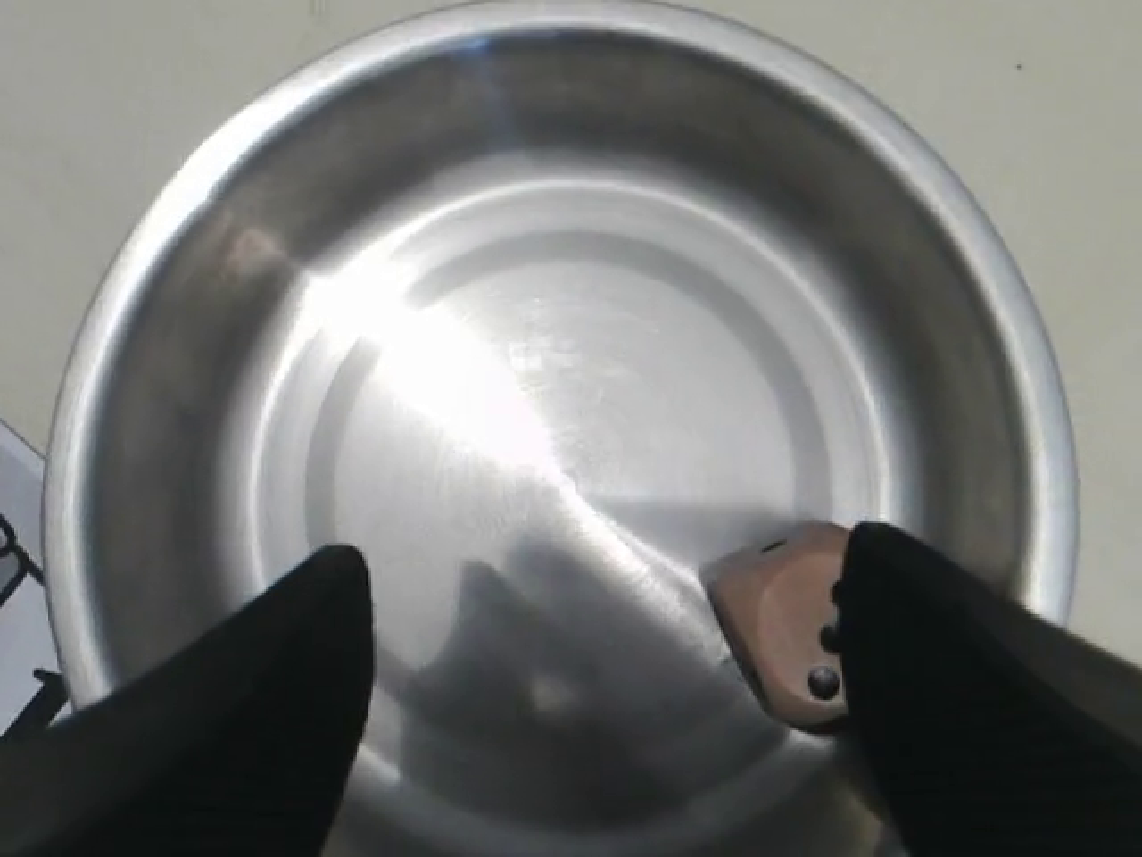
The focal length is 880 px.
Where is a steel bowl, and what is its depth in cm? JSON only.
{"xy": [545, 302], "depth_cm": 20.1}
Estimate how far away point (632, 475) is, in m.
0.195
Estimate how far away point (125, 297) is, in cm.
16.3
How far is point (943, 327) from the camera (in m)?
0.165
